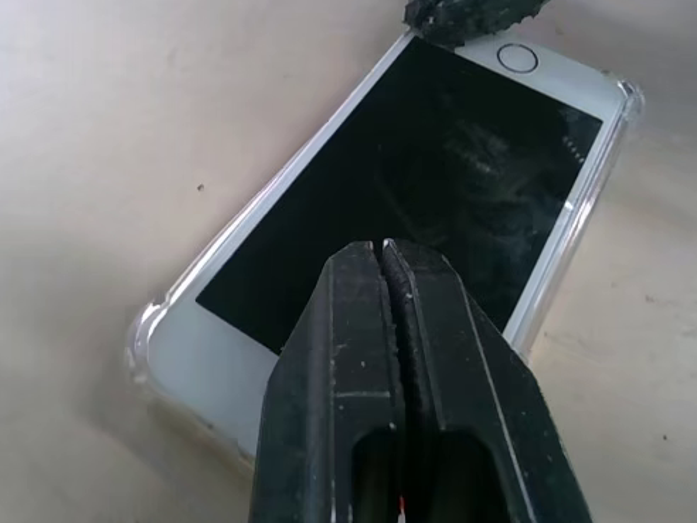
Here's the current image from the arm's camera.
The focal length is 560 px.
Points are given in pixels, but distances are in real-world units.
pixel (41, 245)–pixel (601, 271) distance = 4.6 inches
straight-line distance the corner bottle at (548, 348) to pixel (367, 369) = Corner bottle not visible
white smartphone position in the image = (441, 201)
pixel (346, 153) z-depth = 4.9 inches
